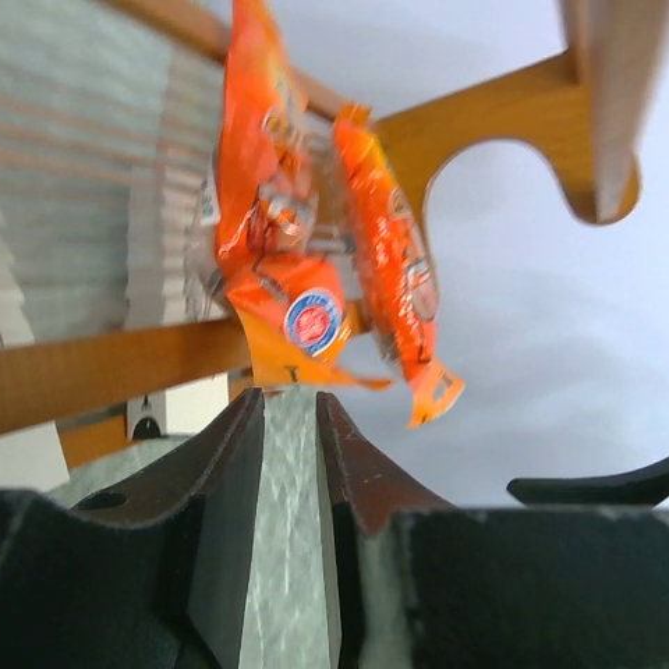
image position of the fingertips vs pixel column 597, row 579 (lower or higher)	Higher.
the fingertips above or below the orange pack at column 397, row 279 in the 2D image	Below.
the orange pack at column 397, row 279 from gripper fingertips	15 cm.
